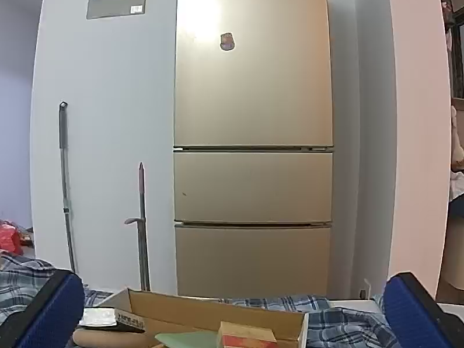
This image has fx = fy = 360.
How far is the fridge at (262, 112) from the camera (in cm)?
116.3
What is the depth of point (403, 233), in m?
1.189
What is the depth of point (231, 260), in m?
1.155
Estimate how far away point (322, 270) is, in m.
1.133
